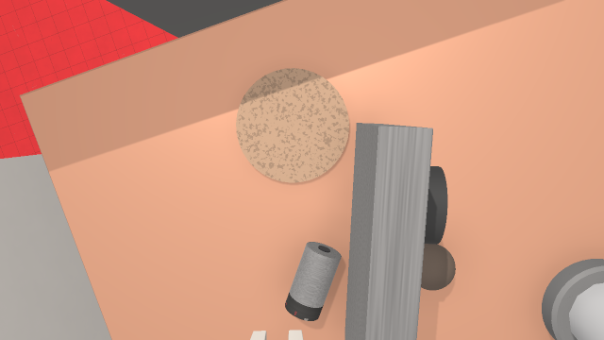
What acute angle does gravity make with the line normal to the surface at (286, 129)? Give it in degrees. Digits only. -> 0
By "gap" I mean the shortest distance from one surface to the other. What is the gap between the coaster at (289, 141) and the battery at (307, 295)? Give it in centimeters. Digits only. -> 5.4
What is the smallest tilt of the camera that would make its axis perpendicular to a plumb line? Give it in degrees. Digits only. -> 81
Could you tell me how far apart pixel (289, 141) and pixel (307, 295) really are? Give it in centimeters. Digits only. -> 13.5
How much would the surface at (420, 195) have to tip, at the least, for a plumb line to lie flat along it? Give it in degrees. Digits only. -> 90
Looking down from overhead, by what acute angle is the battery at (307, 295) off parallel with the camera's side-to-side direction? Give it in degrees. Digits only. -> 71
